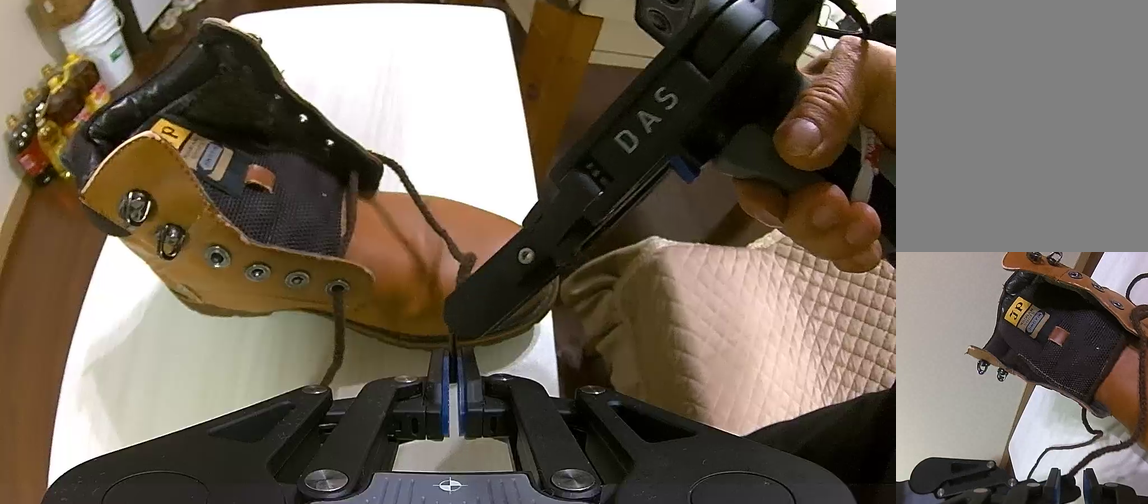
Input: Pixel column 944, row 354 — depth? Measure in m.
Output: Around 1.64 m
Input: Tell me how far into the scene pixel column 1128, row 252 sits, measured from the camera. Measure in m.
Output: Around 0.30 m
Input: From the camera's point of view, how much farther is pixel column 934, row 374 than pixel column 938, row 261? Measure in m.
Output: Around 0.31 m
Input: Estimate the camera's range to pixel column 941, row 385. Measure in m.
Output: Around 1.72 m
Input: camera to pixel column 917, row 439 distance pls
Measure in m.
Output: Around 1.82 m
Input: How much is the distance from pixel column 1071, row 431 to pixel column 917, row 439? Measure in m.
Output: Around 1.81 m
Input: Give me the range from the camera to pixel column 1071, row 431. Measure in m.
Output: Around 0.34 m
